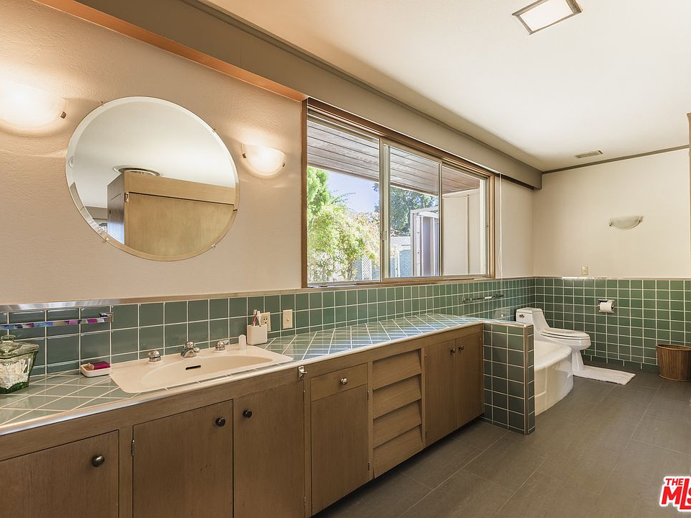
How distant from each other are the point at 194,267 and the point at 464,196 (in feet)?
11.0

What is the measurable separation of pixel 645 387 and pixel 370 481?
3.27 m

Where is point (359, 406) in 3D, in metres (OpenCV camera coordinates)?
(0.07, 0.78, 1.92)

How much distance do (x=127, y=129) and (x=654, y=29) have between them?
284 cm

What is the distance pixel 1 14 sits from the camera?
133 centimetres

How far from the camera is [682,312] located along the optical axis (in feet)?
13.6

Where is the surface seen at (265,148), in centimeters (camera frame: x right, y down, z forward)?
(-47, -65, 213)

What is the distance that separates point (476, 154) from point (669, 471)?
2871mm

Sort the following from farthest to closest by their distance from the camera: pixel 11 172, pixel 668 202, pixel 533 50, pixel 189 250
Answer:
pixel 668 202, pixel 533 50, pixel 189 250, pixel 11 172

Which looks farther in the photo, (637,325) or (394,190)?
(637,325)

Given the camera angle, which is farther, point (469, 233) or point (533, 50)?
point (469, 233)

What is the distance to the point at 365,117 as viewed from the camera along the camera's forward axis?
2628 mm

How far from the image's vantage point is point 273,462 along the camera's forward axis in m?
1.53

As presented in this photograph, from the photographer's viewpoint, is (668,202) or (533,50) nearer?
(533,50)

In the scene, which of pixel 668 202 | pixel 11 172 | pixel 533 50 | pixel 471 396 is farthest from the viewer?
pixel 668 202

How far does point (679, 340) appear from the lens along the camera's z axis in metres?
4.17

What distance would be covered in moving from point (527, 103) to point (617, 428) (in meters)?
2.59

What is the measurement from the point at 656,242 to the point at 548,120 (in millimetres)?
2217

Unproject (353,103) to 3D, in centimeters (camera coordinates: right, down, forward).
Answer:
(5, -108, 254)

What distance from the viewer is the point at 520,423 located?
270 cm

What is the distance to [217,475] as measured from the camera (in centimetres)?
135

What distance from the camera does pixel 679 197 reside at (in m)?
4.15

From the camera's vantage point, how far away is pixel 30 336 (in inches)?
52.8
